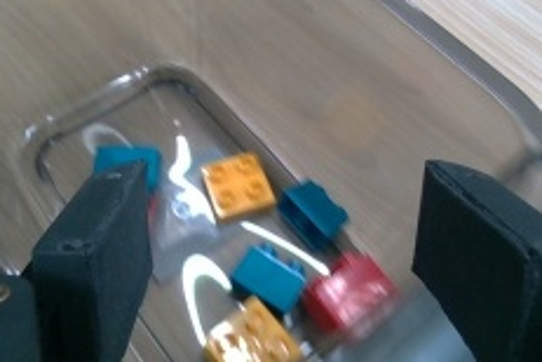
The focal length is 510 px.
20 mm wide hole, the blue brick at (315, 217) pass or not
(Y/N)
N
